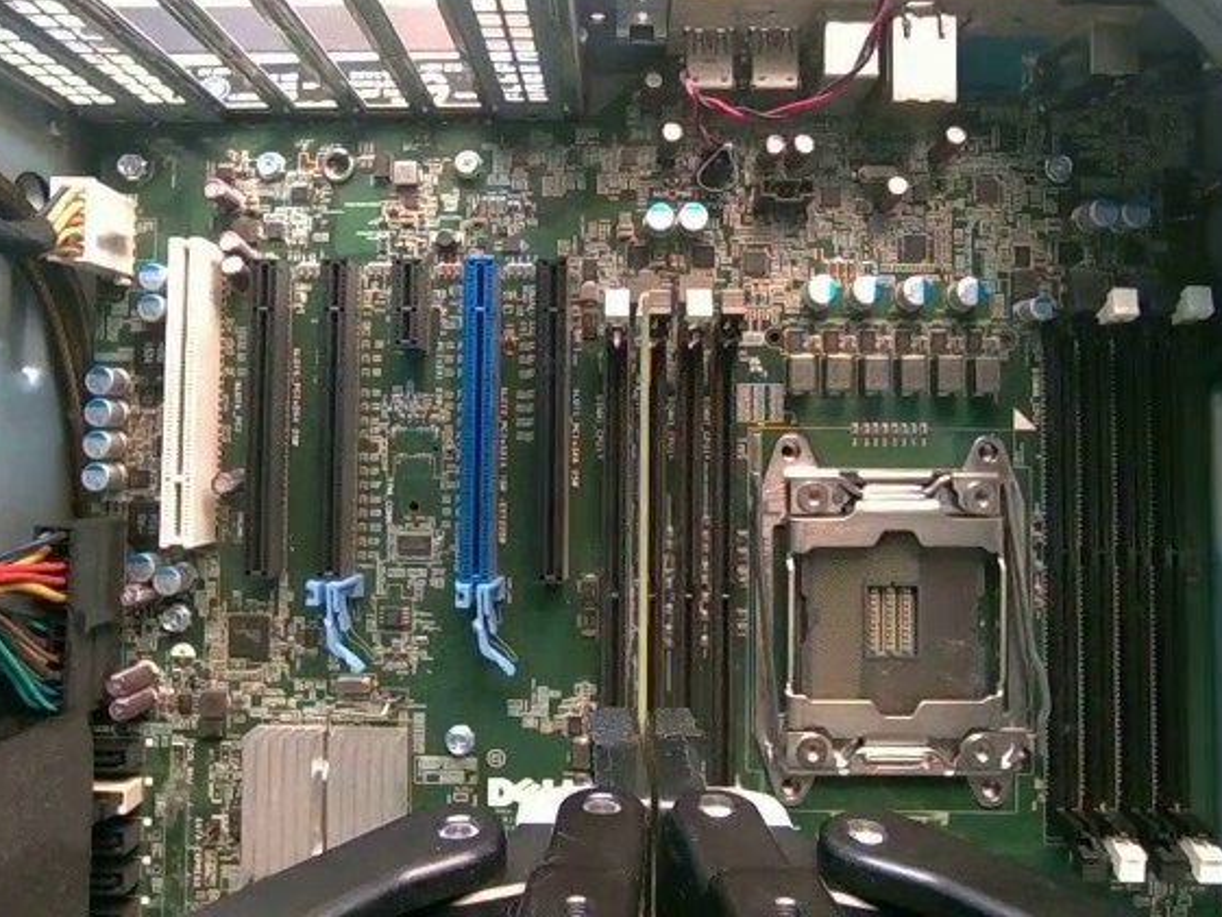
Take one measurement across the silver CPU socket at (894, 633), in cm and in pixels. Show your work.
Real span ≈ 8.4 cm
Edge pixels: (893, 773), (896, 468)
Span in the image = √((896 - 893)² + (773 - 468)²) = 305 px
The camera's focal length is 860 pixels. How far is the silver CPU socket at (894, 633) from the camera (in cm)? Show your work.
Depth = focal length × real span / span in the image = 860 × 8.4 / 305 = 23.7 cm
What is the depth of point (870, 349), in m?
0.245
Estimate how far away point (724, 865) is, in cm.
8.5
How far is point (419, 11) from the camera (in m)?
0.192
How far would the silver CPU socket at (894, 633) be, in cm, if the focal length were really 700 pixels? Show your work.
Depth = focal length × real span / span in the image = 700 × 8.4 / 305 = 19.3 cm
